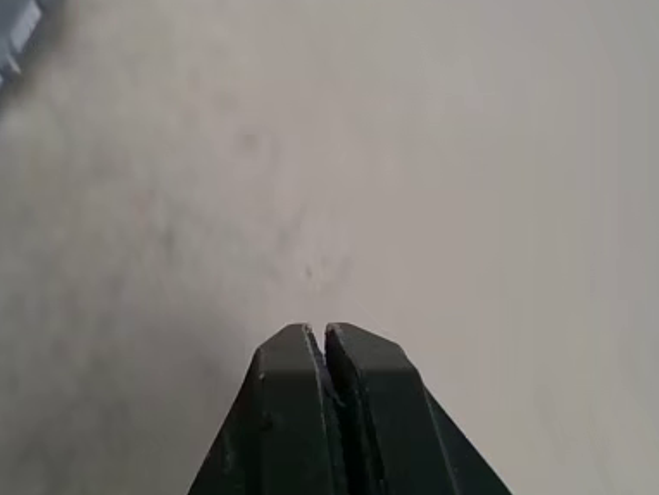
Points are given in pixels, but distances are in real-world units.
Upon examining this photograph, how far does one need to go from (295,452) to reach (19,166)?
3.13 inches

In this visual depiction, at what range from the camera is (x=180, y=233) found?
0.458ft

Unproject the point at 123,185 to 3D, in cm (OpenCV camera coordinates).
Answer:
(-4.1, -1.2, 13.2)

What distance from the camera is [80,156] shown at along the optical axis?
126mm

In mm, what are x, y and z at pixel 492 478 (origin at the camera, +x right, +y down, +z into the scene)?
(16, 23, 69)

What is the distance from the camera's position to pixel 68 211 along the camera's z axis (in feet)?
0.397

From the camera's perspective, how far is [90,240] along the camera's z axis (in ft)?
0.404

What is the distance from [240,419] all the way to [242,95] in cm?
11.0

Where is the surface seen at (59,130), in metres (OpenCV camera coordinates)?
(-0.051, -0.022, 0.124)

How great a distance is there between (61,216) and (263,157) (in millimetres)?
59

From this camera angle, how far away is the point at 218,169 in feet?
0.504

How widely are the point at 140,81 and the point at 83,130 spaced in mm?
20

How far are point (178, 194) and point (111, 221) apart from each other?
0.062 ft

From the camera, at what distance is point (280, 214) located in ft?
0.541

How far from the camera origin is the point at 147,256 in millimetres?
132

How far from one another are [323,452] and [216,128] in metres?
0.105

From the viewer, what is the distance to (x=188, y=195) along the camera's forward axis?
0.145 meters

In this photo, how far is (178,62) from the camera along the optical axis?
0.500 feet
